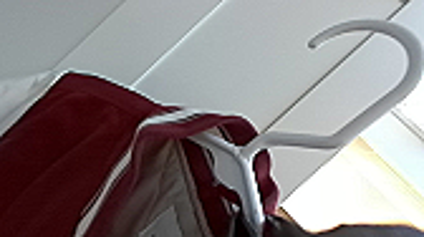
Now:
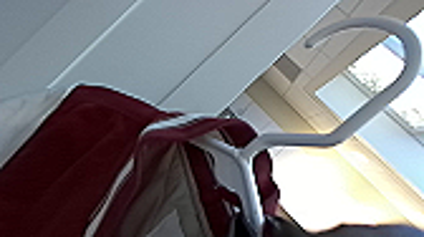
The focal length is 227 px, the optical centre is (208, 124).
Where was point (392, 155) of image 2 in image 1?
[407, 164]
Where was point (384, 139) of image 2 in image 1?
[399, 148]
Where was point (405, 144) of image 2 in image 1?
[421, 154]
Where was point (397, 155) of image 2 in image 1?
[413, 164]
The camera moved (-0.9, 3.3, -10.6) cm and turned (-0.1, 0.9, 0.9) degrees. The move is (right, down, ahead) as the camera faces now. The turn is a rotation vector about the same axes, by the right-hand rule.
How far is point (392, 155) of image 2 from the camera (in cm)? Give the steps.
In image 1: (407, 164)
Lens distortion: small
Corrected for the turn = (407, 164) rotated by (0.1, -0.9, -0.9) degrees = (401, 160)
Parallax in x = 401 - 392 = 9 px, too small to triangulate
Depth ~ 197.2 cm
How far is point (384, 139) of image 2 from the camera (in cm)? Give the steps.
In image 1: (399, 148)
Lens distortion: small
Corrected for the turn = (399, 148) rotated by (0.1, -0.9, -0.9) degrees = (393, 144)
Parallax in x = 393 - 384 = 9 px, too small to triangulate
Depth ~ 199.4 cm
